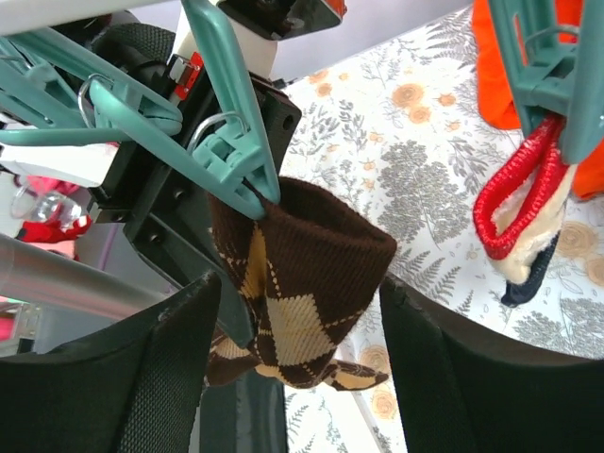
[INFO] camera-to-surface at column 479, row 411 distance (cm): 6.4
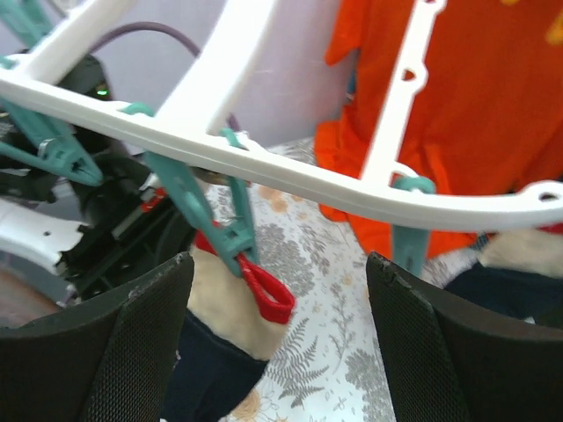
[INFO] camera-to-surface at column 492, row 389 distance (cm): 6.1
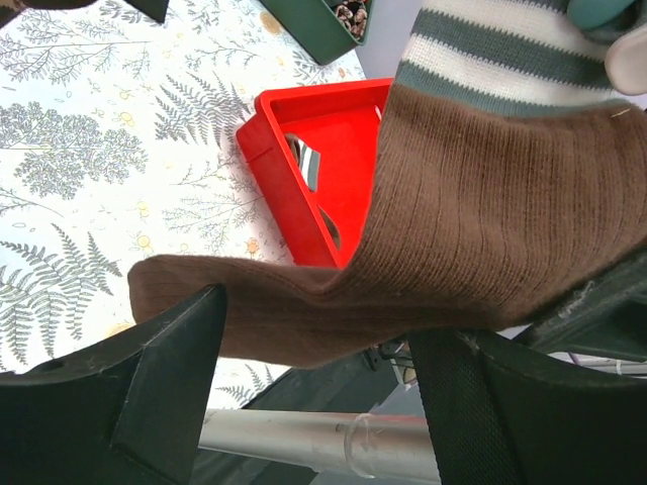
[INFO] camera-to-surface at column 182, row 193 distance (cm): 42.9
